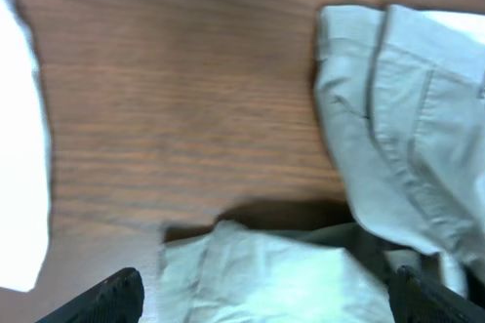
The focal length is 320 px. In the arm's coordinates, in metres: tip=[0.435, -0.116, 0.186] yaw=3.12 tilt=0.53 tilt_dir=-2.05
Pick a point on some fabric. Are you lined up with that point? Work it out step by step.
Fabric: pixel (2, 140)
Where the gripper would land: (212, 212)
Error right in the picture ≈ -0.159 m
Error up in the picture ≈ 0.059 m
Picture right, in the arm's axes = (cos(yaw), sin(yaw)) = (cos(3.12), sin(3.12)) = (-1.000, 0.022)
Picture up, in the arm's axes = (-sin(yaw), cos(yaw)) = (-0.022, -1.000)
Move = error right × picture right + error up × picture up = -0.159 × (-1.000, 0.022) + 0.059 × (-0.022, -1.000) = (0.158, -0.062) m
Goal = tip + move = (0.435, -0.116) + (0.158, -0.062) = (0.593, -0.178) m
Length of the move = √(0.158² + (-0.062)²) = 0.170 m
Lined up (within 0.02 m)? 0.170 ≥ 0.02, so no
